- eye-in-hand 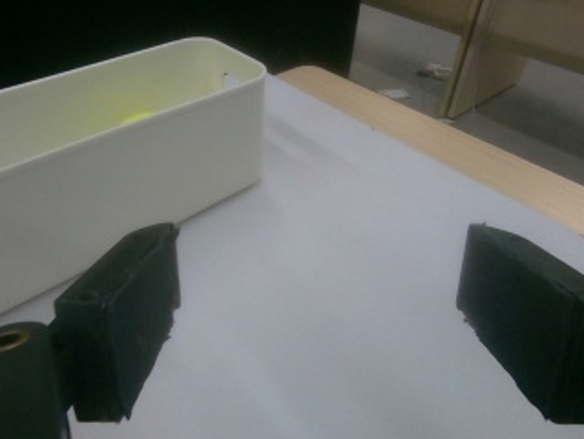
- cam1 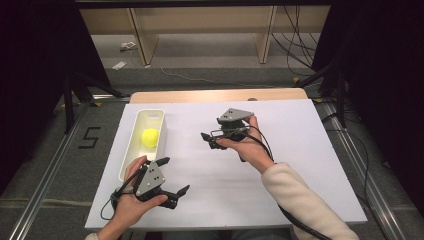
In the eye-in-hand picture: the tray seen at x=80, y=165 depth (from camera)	218 mm
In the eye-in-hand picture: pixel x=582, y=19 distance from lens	1244 mm
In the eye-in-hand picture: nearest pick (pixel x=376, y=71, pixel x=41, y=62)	Pixel x=41, y=62
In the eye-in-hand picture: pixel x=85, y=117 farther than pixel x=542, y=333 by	220 mm
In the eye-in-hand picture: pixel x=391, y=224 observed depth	302 mm
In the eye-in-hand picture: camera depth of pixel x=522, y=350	77 mm
